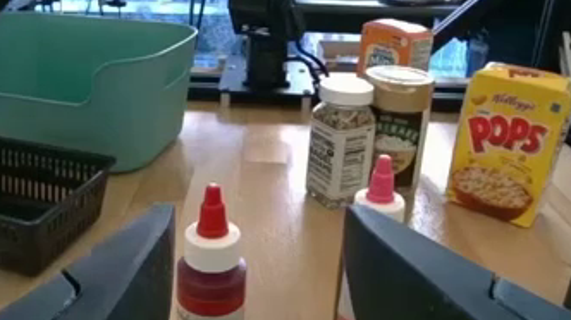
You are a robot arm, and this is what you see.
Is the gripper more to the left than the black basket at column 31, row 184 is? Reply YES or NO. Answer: NO.
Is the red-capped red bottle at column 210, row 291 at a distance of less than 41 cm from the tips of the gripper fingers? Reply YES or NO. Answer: YES.
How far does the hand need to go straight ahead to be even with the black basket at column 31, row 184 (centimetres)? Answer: 34.1
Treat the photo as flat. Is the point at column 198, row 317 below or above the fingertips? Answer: Below.
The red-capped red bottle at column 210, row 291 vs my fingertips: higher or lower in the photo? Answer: Lower.
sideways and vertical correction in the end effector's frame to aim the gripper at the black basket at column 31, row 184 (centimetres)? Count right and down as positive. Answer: (-16.3, 15.3)
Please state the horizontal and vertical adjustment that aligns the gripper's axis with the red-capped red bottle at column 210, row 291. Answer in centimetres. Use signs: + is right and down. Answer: (-0.9, 10.8)
